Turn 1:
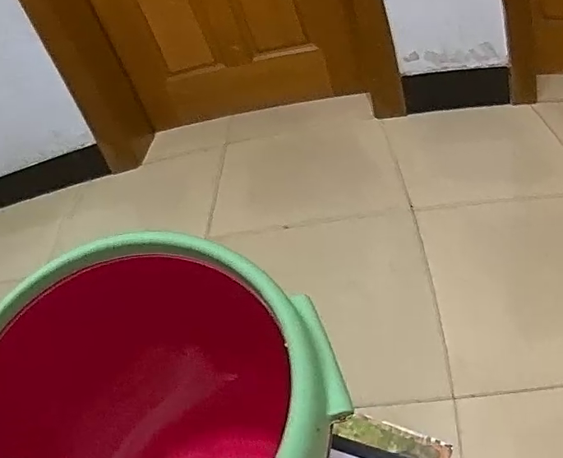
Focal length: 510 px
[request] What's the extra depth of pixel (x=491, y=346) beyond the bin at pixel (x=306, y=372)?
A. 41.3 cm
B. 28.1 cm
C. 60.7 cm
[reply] C. 60.7 cm
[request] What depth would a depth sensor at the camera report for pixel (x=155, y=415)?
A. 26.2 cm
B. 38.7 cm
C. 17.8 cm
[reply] B. 38.7 cm
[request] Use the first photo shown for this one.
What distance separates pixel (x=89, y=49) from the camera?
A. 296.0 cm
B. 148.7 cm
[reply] B. 148.7 cm
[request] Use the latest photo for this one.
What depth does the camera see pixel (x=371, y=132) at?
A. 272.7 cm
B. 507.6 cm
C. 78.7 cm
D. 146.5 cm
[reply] D. 146.5 cm
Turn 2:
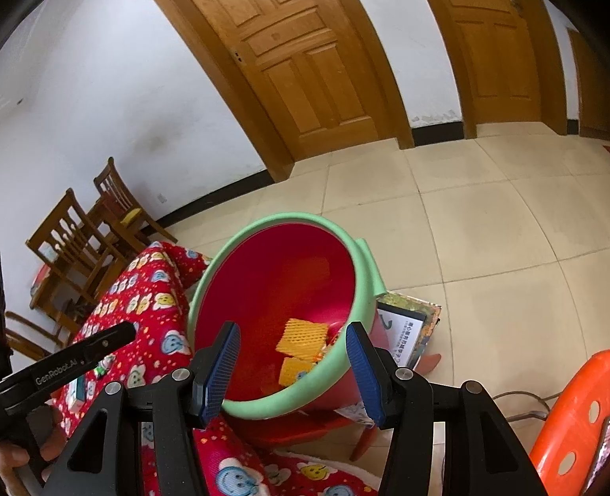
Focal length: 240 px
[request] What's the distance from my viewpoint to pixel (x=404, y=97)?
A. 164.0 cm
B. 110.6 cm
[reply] B. 110.6 cm
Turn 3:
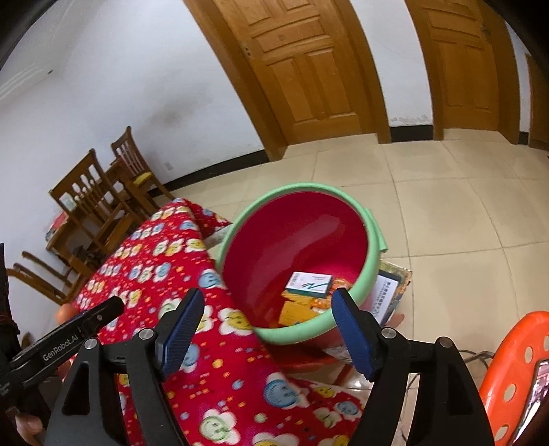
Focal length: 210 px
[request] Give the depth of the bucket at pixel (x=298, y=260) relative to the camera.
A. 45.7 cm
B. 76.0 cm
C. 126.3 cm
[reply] A. 45.7 cm
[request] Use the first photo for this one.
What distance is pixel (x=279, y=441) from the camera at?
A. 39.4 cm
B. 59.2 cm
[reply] A. 39.4 cm
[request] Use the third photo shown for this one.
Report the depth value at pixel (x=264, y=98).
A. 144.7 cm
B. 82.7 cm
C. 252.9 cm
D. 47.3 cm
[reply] A. 144.7 cm
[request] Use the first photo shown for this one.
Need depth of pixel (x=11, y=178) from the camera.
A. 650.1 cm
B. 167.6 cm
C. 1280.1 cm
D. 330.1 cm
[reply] B. 167.6 cm
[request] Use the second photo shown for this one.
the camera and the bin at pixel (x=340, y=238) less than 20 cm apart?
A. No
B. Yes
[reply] A. No
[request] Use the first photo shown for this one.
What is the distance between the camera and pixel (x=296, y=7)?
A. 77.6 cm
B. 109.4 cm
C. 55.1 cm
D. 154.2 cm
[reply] D. 154.2 cm
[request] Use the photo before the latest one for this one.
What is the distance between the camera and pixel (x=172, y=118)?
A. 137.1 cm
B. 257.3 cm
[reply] A. 137.1 cm
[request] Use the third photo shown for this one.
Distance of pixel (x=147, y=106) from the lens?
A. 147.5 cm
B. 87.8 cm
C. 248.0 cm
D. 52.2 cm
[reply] A. 147.5 cm
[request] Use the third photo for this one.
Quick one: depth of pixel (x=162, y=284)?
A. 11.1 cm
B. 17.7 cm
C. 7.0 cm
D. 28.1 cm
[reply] D. 28.1 cm
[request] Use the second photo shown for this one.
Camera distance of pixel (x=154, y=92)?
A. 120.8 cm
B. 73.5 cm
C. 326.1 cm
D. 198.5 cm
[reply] A. 120.8 cm
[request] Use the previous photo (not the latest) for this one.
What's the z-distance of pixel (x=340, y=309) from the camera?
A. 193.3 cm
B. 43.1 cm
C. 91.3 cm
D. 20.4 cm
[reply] B. 43.1 cm
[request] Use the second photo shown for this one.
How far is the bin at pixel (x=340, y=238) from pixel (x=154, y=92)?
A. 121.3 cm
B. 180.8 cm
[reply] B. 180.8 cm
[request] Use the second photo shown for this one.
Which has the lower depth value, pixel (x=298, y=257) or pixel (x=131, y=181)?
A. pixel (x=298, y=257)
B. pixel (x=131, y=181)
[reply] A. pixel (x=298, y=257)
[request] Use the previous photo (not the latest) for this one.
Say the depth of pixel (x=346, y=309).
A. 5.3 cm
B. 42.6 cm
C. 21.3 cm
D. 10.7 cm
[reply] B. 42.6 cm
